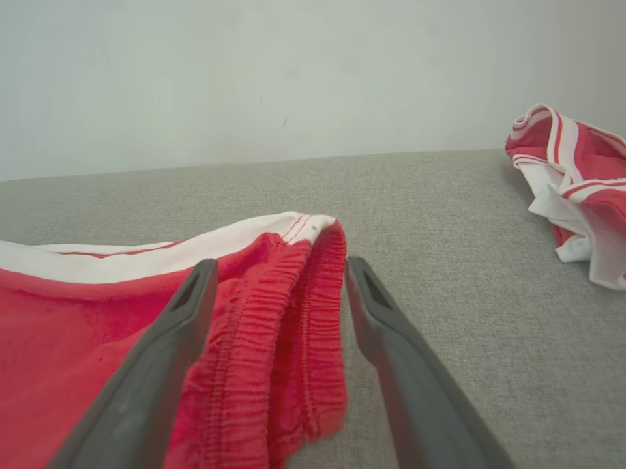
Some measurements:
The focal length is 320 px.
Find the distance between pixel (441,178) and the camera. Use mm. 313 mm
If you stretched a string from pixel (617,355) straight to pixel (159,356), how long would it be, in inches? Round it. 8 in
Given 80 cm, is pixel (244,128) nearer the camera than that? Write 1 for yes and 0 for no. 1
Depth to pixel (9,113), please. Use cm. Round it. 57 cm
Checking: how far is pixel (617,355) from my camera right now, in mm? 153 mm
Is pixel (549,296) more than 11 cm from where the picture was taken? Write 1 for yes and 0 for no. 1
